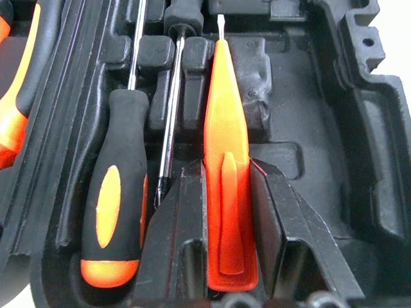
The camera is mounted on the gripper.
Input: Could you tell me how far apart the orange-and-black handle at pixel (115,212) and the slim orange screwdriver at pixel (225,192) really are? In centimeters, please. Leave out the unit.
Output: 4.0
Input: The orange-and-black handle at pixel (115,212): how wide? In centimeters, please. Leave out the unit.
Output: 2.1
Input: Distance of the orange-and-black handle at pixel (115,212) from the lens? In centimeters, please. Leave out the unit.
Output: 9.0
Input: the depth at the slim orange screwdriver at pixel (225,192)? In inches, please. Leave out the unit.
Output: 3.4
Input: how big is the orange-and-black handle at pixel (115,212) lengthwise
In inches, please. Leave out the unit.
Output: 3.0
